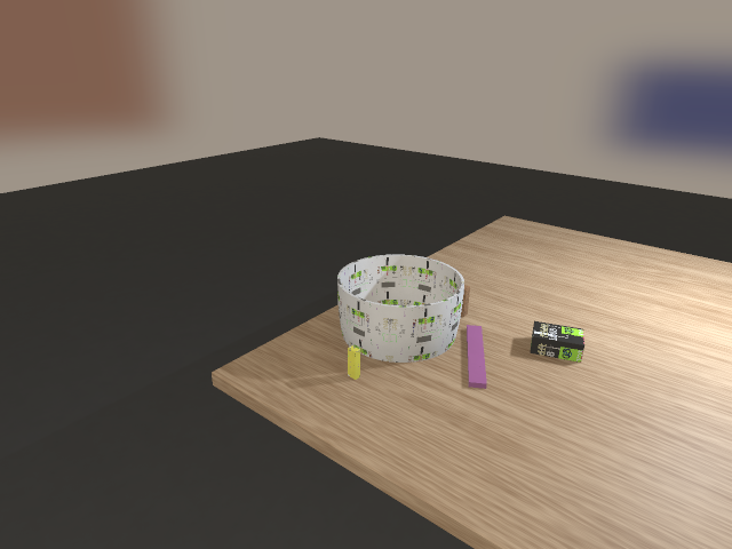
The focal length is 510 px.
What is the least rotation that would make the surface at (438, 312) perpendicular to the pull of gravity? 89°
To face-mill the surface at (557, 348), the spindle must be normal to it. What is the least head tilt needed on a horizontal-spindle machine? 0°
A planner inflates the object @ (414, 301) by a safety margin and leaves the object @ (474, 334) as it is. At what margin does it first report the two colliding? 1.9 centimetres
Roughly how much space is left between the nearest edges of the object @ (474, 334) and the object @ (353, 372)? 18.0 centimetres
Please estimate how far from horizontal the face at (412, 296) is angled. 83°
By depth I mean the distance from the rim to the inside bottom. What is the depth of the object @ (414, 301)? 11.2 centimetres
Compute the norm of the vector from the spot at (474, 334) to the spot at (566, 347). 16.6 centimetres
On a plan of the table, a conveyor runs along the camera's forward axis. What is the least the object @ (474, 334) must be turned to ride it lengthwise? 9°
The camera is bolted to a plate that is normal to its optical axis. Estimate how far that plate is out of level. 66°
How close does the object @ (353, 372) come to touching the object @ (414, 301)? 5.1 centimetres
